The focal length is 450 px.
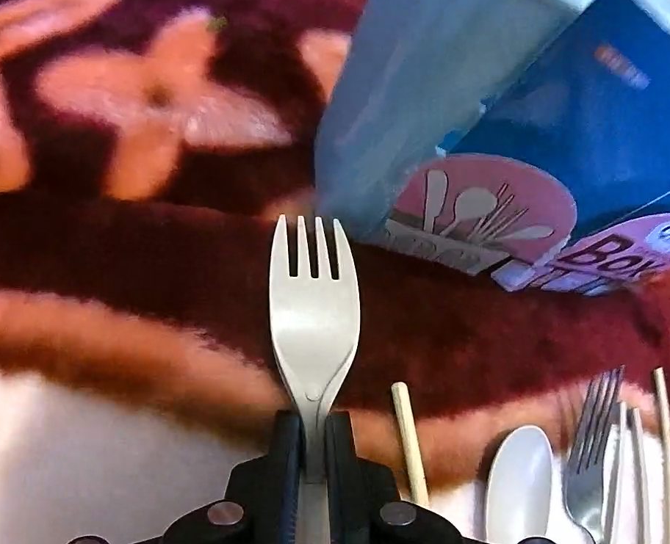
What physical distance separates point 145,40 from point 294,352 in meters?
0.144

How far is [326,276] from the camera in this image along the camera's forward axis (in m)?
0.139

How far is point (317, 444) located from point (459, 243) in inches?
3.00

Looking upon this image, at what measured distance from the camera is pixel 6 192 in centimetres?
12.9

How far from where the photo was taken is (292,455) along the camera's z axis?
0.097 m

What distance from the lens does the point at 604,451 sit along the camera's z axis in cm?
15.0

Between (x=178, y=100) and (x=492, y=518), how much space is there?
0.189m

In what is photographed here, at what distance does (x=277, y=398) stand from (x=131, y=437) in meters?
0.044

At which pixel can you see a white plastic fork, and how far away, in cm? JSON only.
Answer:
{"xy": [312, 312], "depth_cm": 13.3}

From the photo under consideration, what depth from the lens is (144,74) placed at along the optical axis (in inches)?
6.21

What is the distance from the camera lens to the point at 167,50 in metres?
0.163

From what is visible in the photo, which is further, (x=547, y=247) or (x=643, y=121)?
(x=547, y=247)

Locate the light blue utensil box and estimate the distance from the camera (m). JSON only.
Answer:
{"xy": [443, 48], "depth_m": 0.085}

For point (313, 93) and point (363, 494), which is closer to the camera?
point (363, 494)

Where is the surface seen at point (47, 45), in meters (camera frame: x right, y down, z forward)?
(-0.121, -0.100, 0.148)

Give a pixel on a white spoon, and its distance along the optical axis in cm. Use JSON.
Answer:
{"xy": [520, 483], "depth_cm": 12.9}

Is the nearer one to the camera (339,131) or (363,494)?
(363,494)

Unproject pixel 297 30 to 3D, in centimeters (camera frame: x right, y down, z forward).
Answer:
(-1.6, -11.3, 19.0)

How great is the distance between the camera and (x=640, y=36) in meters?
0.064

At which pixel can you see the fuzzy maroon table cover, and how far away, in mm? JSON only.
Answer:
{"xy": [120, 48], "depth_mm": 158}

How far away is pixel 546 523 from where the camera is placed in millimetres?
132
